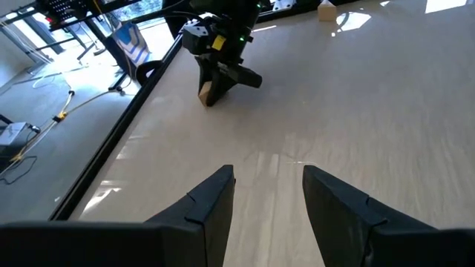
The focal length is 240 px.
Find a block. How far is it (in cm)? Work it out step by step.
Pixel: (329, 14)
Opposite edges: (318, 10), (336, 10)
Apparent size = 336 - 318 = 18 px
Actual size ≈ 3.9 cm
Distance = focal length * actual size / apparent size = 240 * 3.9 / 18 = 52.0 cm
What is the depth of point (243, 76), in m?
0.381
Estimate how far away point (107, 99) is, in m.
2.782
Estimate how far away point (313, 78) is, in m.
0.429
